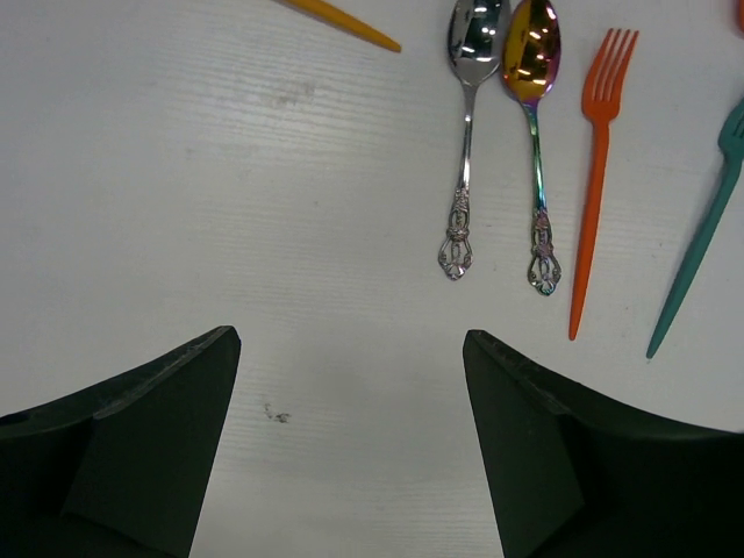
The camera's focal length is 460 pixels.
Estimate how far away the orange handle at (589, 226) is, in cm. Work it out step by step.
Actual size: about 12.9 cm
Opposite edges: (574, 339), (603, 122)
Size in pixels = sqrt((603 - 574)^2 + (339 - 122)^2) = 219 px
Depth = focal length * actual size / size in pixels = 460 * 12.9 / 219 = 27.1 cm
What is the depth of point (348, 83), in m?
0.25
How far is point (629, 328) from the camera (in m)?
0.28
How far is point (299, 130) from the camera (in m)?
0.25
